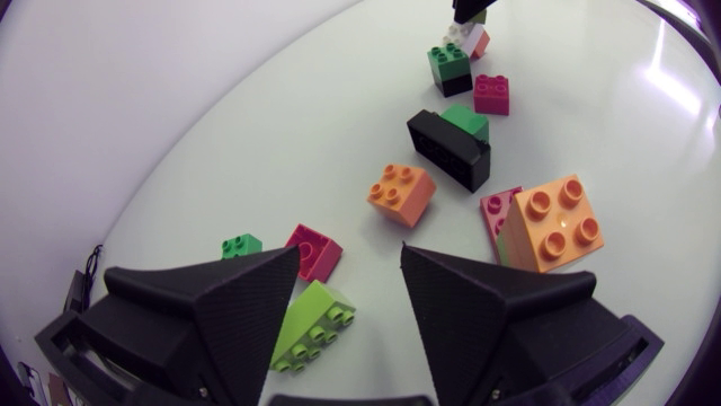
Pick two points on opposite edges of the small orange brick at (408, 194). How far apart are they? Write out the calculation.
True span ≈ 3.6 cm
Edges: (381, 176), (426, 206)
Apparent span = √((426 − 381)² + (206 − 176)²) = 54 px
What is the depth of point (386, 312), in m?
0.140
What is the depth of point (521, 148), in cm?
16.2
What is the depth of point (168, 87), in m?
0.438
